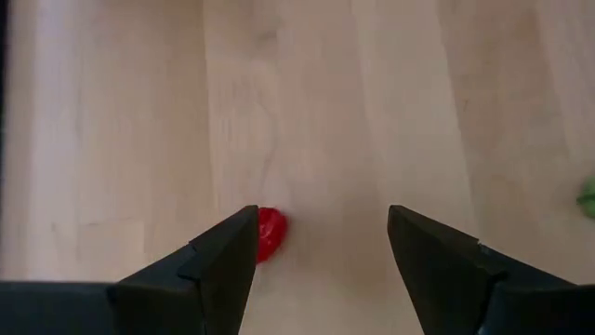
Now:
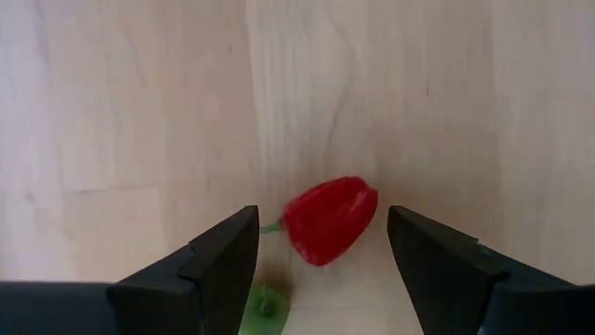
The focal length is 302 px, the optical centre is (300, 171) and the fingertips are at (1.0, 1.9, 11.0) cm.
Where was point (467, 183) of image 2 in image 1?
[356, 216]
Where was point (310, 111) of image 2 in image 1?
[248, 167]
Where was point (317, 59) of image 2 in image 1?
[253, 132]
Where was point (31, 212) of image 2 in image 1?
[53, 237]
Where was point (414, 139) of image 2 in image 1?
[318, 185]
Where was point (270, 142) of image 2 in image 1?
[220, 189]
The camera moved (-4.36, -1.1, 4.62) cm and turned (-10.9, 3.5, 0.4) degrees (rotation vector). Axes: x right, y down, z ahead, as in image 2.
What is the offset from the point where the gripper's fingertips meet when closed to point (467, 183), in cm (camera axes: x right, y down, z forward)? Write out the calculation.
In image 1: (356, 216)
Lens distortion: small
With the camera's turn undone = (356, 216) rotated by (10.9, -3.5, -0.4) degrees = (337, 158)
Parallax in x = 337 - 467 = -130 px
Pixels from centre = 337 - 300 = 37 px
Depth = (focal length · move right - pixels from centre · move ahead) / parallax = (302 · (-4.36) - 37 · 4.62) / (-130) = (-1316.72 - 170.94) / (-130) = -1487.66 / (-130) = 11.4 cm
Right of the camera = (x - centre x) · depth / focal length = (467 - 300) · 11.4 / 302 = 6.3 cm
Down from the camera = (y - centre y) · depth / focal length = (183 - 171) · 11.4 / 302 = 0.5 cm
From the fingertips = (right, down, depth) - fingertips = (6.3, 0.5, 11.4) - (1.0, 1.9, 11.0) = (5.3, -1.4, 0.4) cm
Between the fingers? no
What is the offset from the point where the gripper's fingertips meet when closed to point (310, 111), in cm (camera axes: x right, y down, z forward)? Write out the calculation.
In image 1: (248, 167)
Lens distortion: small
With the camera's turn undone = (248, 167) rotated by (10.9, -3.5, -0.4) degrees = (227, 109)
Parallax in x = 227 - 310 = -83 px
Pixels from centre = 227 - 300 = -73 px
Depth = (focal length · move right - pixels from centre · move ahead) / parallax = (302 · (-4.36) - (-73) · 4.62) / (-83) = (-1316.72 - (-337.26)) / (-83) = -979.46 / (-83) = 11.8 cm
Right of the camera = (x - centre x) · depth / focal length = (310 - 300) · 11.8 / 302 = 0.4 cm
Down from the camera = (y - centre y) · depth / focal length = (111 - 171) · 11.8 / 302 = -2.3 cm
From the fingertips = (right, down, depth) - fingertips = (0.4, -2.3, 11.8) - (1.0, 1.9, 11.0) = (-0.6, -4.2, 0.8) cm
Between the fingers? no
